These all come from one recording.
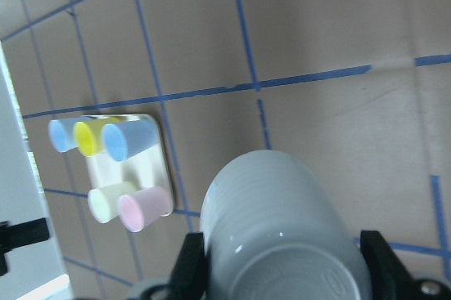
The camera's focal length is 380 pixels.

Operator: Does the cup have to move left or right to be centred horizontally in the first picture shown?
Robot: right
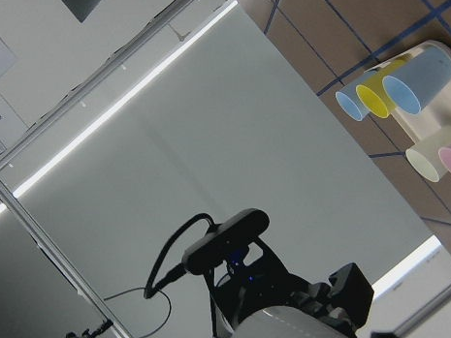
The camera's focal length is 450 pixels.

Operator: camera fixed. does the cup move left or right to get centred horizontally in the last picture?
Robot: left
